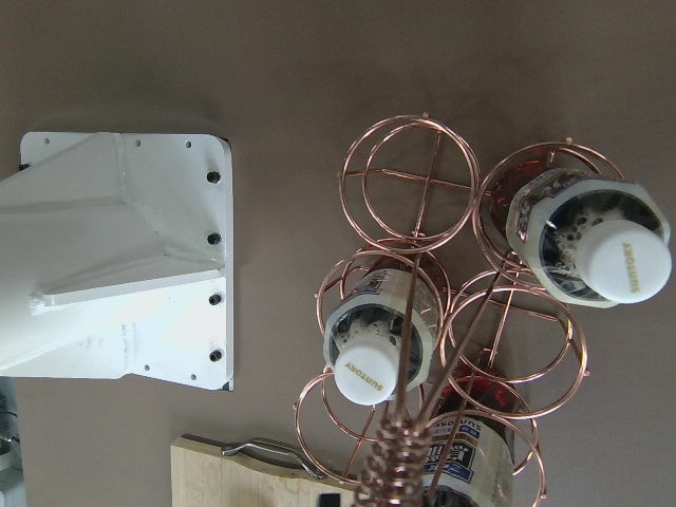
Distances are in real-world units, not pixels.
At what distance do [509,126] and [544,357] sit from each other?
0.632 ft

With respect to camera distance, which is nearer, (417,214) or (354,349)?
(354,349)

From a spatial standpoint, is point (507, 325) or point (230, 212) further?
point (230, 212)

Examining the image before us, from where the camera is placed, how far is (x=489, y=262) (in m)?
0.409

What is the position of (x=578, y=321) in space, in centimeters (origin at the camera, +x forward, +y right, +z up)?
(39.7, 19.4, -5.3)

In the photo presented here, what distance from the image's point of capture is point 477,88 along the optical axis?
392 millimetres

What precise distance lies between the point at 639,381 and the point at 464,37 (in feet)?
1.007

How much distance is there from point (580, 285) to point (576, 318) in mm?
185

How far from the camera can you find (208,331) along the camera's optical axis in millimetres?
503

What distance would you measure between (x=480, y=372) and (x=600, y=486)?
0.458ft

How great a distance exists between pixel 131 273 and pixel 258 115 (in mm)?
183

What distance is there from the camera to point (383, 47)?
411mm

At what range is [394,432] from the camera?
19.0cm

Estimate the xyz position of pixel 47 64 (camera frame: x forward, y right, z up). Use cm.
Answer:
(52.9, -31.5, 20.7)

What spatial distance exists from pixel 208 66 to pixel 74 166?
6.25 inches

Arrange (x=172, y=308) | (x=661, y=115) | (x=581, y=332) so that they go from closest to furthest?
(x=661, y=115), (x=581, y=332), (x=172, y=308)

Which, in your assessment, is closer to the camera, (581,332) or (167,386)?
(581,332)

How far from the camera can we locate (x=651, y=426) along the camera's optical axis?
392 mm

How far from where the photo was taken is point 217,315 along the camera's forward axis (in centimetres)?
49.7

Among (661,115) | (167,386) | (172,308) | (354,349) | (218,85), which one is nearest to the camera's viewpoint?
(354,349)

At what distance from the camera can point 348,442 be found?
483mm

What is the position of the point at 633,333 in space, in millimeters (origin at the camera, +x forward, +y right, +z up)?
(385, 232, -60)

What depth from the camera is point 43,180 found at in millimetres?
437
